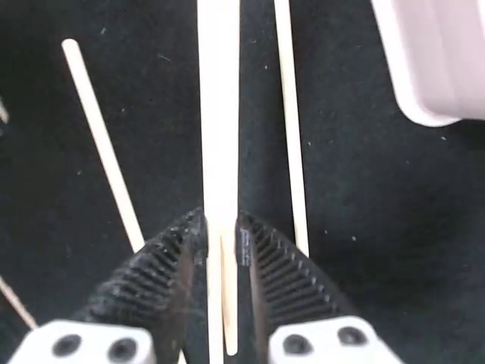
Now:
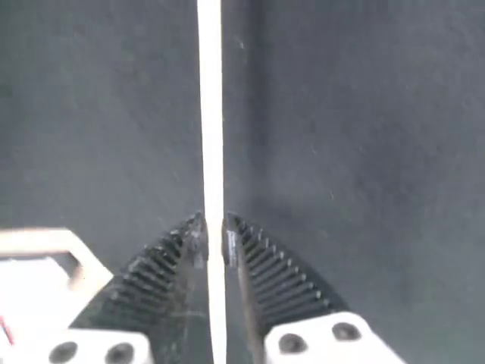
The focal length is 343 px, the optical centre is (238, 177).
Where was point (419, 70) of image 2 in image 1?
out of view
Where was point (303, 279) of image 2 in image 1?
on the gripper
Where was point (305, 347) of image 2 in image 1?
on the gripper
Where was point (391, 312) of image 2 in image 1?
out of view
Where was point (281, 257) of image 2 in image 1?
on the gripper
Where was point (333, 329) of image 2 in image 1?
on the gripper
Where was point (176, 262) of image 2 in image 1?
on the gripper
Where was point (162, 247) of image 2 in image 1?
on the gripper
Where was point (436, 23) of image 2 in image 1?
out of view
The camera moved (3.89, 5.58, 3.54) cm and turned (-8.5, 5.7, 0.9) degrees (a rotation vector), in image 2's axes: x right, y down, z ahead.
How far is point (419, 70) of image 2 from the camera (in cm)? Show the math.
In image 1: out of view, so can't triangulate
Depth by eye ≈ 15.1 cm
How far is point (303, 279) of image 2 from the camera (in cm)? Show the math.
In image 1: it moves with the camera, so can't triangulate
Depth by eye ≈ 9.5 cm
